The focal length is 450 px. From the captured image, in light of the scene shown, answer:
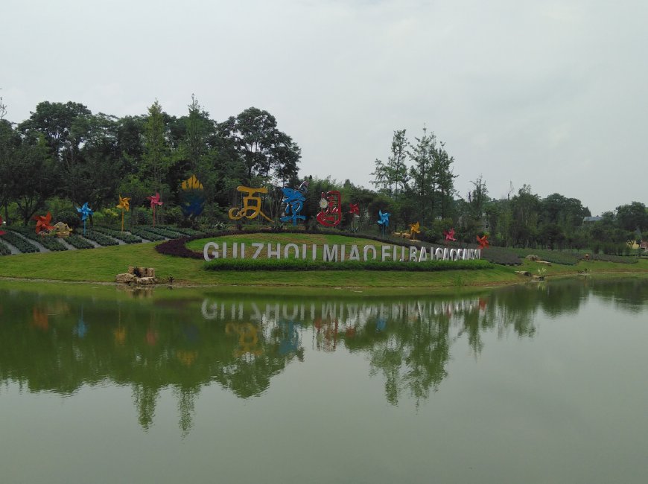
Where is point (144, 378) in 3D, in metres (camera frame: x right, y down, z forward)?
(-3.21, 2.44, 8.10)

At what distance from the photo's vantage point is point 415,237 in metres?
41.8

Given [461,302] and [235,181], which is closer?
[461,302]

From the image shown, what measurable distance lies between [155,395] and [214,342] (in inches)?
136

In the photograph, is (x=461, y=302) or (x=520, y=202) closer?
(x=461, y=302)

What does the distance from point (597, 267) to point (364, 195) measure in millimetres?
24381

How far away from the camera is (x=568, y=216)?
2881 inches

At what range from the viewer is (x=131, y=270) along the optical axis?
21.5 metres

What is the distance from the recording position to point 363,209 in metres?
49.2

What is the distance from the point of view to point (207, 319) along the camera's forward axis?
44.3ft

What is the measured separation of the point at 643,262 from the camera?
170 ft

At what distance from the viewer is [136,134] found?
5272 centimetres

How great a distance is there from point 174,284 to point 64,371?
13.6 m

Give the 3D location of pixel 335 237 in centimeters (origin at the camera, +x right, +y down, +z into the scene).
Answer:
(82, -29, 3241)

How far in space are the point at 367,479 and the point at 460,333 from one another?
876 cm

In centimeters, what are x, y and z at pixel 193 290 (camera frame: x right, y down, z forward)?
(-578, 216, 2008)

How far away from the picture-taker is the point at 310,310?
16016mm

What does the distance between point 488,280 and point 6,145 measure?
36934 millimetres

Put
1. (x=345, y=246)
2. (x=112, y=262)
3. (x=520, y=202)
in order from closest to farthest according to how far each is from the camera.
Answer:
(x=112, y=262) < (x=345, y=246) < (x=520, y=202)

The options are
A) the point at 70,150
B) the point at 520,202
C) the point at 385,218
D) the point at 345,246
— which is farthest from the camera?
the point at 520,202

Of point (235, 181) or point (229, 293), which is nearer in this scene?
point (229, 293)

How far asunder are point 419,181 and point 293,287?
119 ft

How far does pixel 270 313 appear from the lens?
49.9 ft
